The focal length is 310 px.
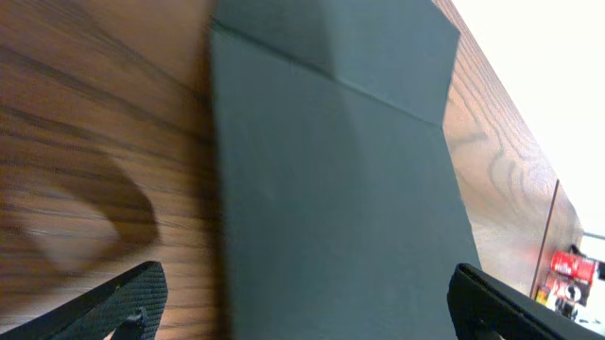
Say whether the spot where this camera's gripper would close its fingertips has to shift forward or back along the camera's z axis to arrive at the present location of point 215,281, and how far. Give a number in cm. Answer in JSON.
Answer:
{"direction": "forward", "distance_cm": 3.2}

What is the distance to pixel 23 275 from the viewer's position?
0.278 feet

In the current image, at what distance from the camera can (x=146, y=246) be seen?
0.106 meters

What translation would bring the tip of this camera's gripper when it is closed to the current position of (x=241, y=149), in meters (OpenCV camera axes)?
(-0.024, -0.042, 0.027)

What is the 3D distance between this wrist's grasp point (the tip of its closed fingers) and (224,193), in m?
0.047

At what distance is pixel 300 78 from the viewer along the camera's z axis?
13.9 centimetres

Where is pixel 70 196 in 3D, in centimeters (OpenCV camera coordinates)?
(-6.9, 0.8, 8.9)

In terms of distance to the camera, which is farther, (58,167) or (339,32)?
(339,32)

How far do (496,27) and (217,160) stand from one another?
278mm

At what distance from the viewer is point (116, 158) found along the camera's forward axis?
0.313 feet

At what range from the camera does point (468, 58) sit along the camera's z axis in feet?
0.864

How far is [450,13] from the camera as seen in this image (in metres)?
0.225

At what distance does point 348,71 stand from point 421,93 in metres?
0.081

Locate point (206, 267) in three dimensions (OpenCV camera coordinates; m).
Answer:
(-0.040, 0.039, 0.124)

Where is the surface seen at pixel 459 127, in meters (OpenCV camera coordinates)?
(0.140, -0.039, 0.277)

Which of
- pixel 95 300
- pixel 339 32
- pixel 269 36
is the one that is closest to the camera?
pixel 95 300

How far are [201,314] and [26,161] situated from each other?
0.270ft

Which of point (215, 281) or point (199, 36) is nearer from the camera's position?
point (199, 36)

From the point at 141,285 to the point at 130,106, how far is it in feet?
0.177

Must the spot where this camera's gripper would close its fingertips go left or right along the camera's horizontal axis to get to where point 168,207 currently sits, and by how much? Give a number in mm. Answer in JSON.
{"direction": "left", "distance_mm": 48}

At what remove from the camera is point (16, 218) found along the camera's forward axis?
8.2 centimetres

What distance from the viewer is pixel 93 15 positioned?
8.5 cm

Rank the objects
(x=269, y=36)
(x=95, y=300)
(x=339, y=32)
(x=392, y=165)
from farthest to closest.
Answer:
(x=392, y=165) → (x=339, y=32) → (x=269, y=36) → (x=95, y=300)

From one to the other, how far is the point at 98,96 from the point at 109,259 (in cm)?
5.1

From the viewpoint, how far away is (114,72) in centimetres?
9.1

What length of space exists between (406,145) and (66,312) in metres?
0.189

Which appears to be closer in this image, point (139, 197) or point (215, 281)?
point (139, 197)
